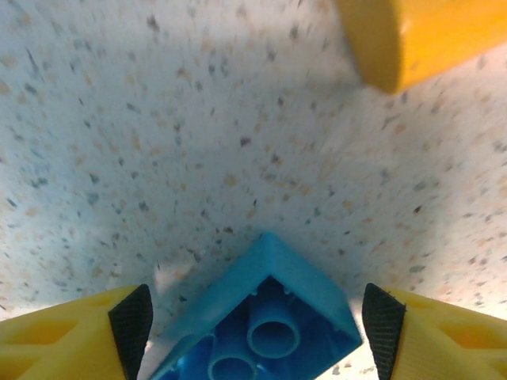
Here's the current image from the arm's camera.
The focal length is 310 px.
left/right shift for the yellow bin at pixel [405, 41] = right: 2.4 centimeters
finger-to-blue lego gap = 2.1 centimeters
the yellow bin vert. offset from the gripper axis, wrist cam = up: 7.2 centimeters
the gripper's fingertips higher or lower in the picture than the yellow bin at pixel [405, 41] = lower
